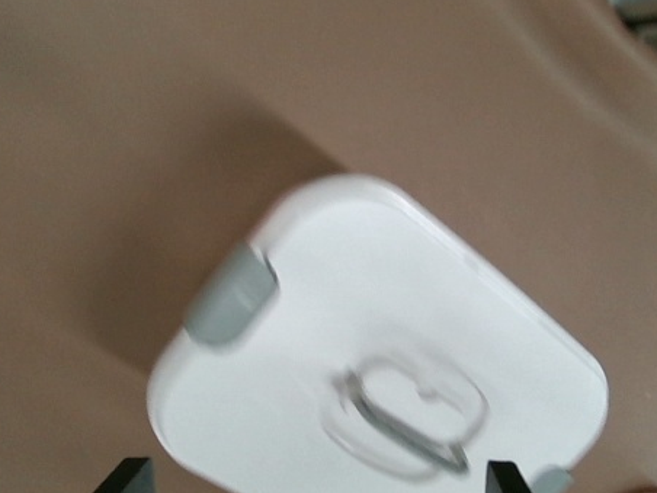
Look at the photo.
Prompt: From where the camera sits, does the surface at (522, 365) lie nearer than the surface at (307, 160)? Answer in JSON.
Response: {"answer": true}

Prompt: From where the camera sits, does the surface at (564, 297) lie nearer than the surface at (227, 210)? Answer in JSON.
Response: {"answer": false}

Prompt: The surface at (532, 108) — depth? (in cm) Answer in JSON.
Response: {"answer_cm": 52.1}

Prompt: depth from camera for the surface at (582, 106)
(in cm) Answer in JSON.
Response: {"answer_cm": 53.0}

